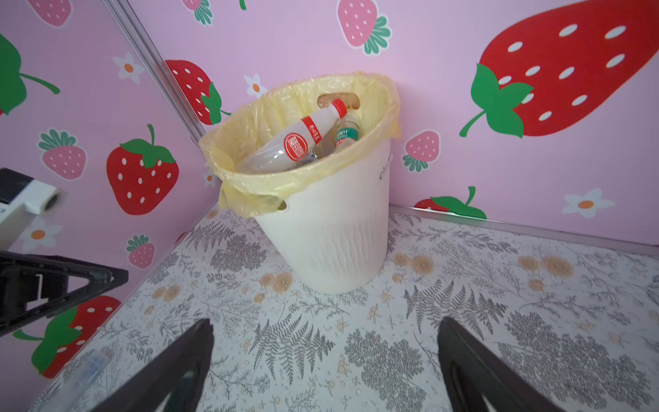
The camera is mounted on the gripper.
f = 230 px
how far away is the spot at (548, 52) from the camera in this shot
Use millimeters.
305 millimeters.
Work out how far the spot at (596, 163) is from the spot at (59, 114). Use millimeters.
982 millimeters.
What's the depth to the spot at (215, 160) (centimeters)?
28.5 centimeters.
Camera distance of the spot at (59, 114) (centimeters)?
47.4 centimeters.
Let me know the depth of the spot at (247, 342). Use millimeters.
429 millimeters.
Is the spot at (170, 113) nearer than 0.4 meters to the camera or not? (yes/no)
No.
